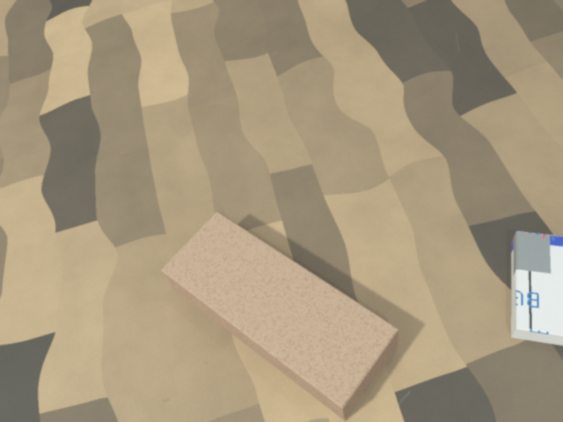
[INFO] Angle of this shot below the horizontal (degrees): 56
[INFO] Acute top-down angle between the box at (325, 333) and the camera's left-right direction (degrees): 39
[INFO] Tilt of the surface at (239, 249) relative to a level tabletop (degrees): 0
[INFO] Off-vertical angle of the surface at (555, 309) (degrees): 90
